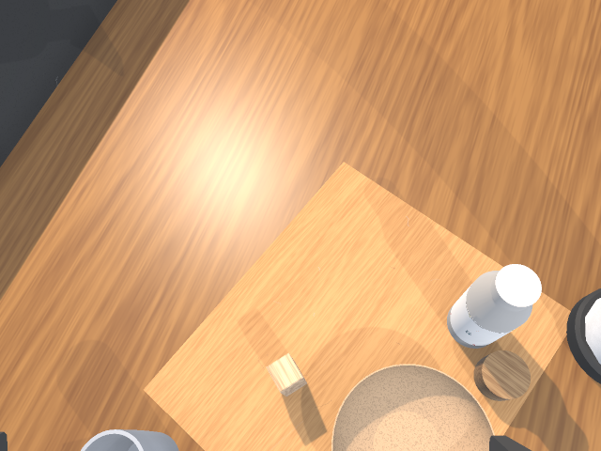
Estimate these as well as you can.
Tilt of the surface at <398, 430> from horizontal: 0 degrees
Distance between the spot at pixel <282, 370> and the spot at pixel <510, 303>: 0.181 metres
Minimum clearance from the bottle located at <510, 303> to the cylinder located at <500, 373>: 0.008 metres
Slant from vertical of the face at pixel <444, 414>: 58 degrees
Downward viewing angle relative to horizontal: 67 degrees
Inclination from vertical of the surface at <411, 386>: 52 degrees
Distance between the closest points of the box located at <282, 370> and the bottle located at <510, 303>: 0.137 metres
